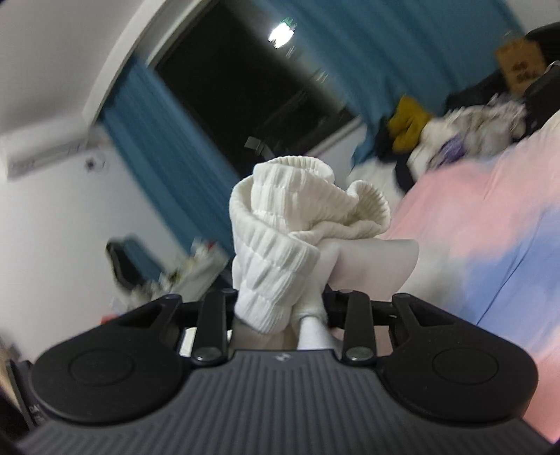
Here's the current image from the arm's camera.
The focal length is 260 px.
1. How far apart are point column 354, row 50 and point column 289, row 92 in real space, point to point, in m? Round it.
It comes to 0.56 meters.
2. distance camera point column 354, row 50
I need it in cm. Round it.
Somewhere near 114 centimeters.
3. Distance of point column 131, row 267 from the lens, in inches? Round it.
66 inches from the camera.
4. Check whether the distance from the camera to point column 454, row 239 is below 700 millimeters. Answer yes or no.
yes
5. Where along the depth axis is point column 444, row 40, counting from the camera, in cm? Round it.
Close to 95 centimeters.
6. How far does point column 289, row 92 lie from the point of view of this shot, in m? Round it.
1.59 meters or so.
